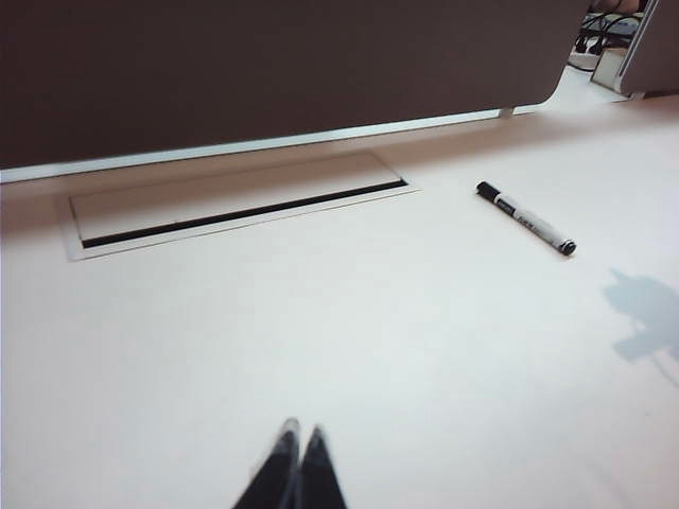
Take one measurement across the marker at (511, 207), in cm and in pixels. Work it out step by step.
True size ≈ 14.7 cm
Opposite edges: (478, 184), (573, 251)
Size in pixels = sqrt((573 - 478)^2 + (251 - 184)^2) = 116 px
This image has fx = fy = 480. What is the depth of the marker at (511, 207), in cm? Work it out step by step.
Depth = focal length * true size / size in pixels = 480 * 14.7 / 116 = 60.8 cm
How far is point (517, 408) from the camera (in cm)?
36.3
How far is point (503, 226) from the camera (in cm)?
56.7
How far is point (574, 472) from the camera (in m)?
0.328
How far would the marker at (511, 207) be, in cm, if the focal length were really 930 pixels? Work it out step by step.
Depth = focal length * true size / size in pixels = 930 * 14.7 / 116 = 117.9 cm
